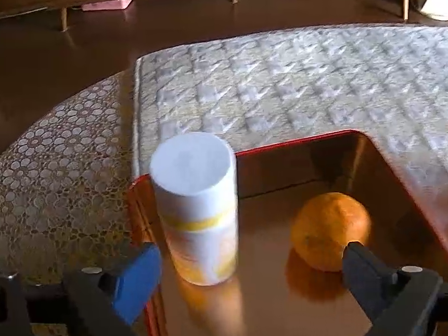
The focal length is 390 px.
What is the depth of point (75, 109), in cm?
41.2
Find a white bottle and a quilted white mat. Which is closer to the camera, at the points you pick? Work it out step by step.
White bottle: at (196, 205), depth ≈ 18.7 cm
Quilted white mat: at (307, 80), depth ≈ 43.7 cm
Depths: 18.7 < 43.7
Answer: white bottle
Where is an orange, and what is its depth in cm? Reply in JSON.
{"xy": [328, 231], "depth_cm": 23.4}
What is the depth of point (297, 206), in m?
0.305
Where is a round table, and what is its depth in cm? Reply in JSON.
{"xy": [48, 164], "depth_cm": 35.3}
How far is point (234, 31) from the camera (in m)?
1.502
